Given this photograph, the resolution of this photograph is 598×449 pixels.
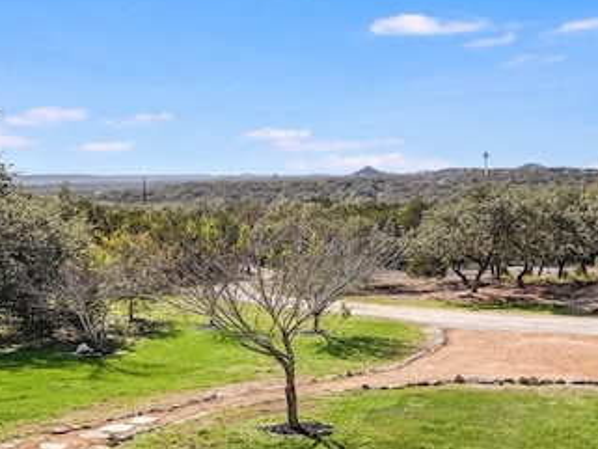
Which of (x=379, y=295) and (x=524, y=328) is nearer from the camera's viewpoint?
(x=524, y=328)

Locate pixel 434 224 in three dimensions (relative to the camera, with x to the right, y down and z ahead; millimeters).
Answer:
(7794, 14, 41676)

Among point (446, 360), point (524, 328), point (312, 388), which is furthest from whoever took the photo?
point (524, 328)

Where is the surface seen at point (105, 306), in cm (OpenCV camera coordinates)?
(-669, 293, 2701)

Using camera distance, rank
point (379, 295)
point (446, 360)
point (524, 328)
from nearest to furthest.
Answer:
1. point (446, 360)
2. point (524, 328)
3. point (379, 295)

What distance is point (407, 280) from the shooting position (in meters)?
48.5

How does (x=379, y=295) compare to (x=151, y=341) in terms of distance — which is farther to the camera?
(x=379, y=295)

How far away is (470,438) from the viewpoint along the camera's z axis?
534 inches

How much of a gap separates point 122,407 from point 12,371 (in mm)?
5574

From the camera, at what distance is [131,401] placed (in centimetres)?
1779

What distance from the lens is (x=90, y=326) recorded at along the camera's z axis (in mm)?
25099

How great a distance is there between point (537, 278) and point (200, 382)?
3095 cm

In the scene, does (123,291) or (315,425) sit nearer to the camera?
(315,425)

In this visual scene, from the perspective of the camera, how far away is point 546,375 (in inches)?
816

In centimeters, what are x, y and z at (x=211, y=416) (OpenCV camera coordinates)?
(-182, 407, 1580)

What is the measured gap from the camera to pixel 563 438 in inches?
533

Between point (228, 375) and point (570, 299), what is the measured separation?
2299 cm

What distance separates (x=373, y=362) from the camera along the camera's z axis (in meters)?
23.6

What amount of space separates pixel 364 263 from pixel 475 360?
7159 millimetres

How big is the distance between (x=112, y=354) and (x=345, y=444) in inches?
525

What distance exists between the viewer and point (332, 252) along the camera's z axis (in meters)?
16.6

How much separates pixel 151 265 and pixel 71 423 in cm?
692

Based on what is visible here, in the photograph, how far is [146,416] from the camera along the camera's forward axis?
52.4 ft
